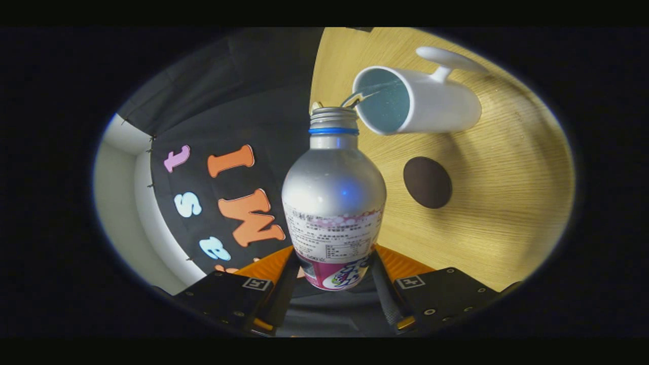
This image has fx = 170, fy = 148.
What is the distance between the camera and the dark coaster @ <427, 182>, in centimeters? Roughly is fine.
18
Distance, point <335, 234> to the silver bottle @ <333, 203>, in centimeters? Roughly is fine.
2
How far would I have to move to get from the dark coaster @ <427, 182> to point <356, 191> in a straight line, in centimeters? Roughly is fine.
14
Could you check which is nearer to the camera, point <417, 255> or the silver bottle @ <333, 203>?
silver bottle @ <333, 203>
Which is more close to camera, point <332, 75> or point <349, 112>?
point <349, 112>
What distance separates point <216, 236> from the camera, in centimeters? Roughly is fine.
63
